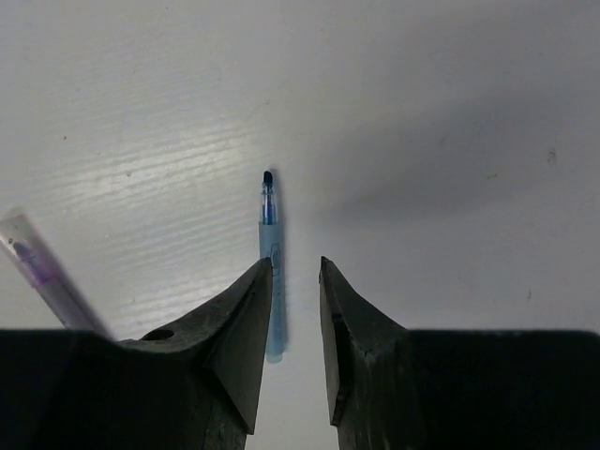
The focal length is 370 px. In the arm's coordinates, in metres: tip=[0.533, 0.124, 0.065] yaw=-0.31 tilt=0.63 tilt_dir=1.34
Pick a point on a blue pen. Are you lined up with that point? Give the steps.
Blue pen: at (269, 232)
Going straight down, the gripper lands at: (302, 238)
Offset right in the picture ≈ -0.016 m
Offset up in the picture ≈ 0.004 m
Picture right, in the arm's axes = (cos(yaw), sin(yaw)) = (cos(-0.31), sin(-0.31)) = (0.952, -0.305)
Picture up, in the arm's axes = (-sin(yaw), cos(yaw)) = (0.305, 0.952)
Move = offset right × picture right + offset up × picture up = -0.016 × (0.952, -0.305) + 0.004 × (0.305, 0.952) = (-0.014, 0.009) m
Target = tip + move = (0.533, 0.124) + (-0.014, 0.009) = (0.519, 0.133) m
Length of the move = √((-0.014)² + 0.009²) = 0.017 m
Lined up (within 0.02 m)? 0.017 < 0.02, so yes
